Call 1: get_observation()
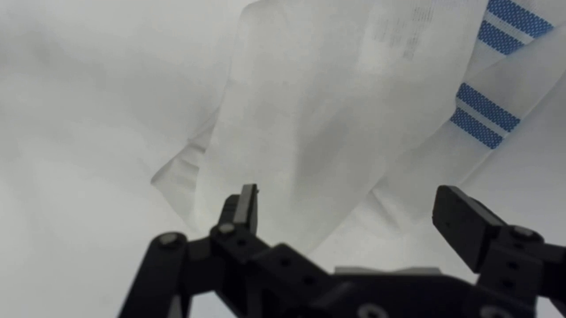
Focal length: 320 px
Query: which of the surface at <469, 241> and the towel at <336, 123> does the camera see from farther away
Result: the towel at <336, 123>
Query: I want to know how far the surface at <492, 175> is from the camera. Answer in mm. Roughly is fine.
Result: about 233 mm
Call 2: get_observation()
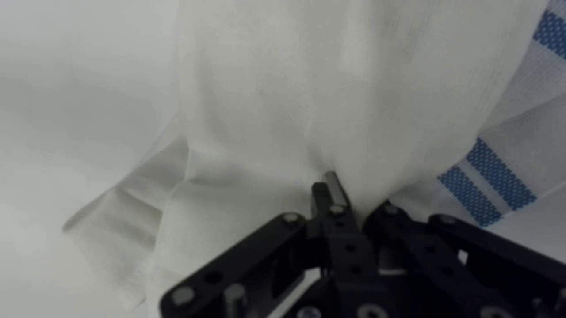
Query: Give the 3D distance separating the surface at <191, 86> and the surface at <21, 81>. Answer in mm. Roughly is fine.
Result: about 166 mm
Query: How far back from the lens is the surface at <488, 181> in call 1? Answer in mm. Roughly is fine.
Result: about 235 mm
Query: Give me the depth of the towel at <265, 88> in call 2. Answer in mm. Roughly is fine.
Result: about 154 mm
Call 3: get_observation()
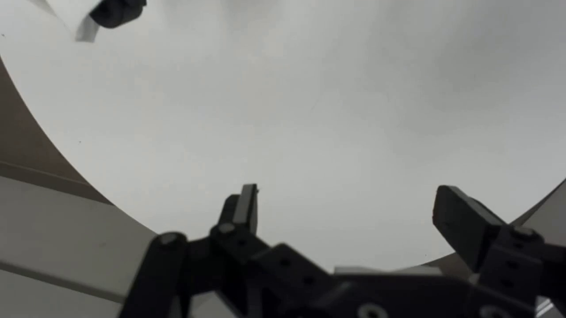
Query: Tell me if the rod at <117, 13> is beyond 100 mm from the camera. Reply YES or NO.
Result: YES
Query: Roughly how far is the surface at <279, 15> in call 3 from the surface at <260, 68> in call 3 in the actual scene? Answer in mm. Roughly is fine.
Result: about 78 mm
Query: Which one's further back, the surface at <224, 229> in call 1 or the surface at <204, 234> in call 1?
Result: the surface at <204, 234> in call 1
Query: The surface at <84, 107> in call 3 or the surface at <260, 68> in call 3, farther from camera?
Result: the surface at <84, 107> in call 3
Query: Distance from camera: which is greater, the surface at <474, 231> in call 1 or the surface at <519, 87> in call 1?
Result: the surface at <519, 87> in call 1
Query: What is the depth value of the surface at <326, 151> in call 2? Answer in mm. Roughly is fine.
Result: about 150 mm
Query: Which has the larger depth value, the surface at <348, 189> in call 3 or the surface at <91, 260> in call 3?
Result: the surface at <91, 260> in call 3
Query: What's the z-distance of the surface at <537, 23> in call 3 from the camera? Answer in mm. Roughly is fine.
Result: about 366 mm
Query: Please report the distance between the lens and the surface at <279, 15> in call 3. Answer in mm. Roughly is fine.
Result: about 420 mm
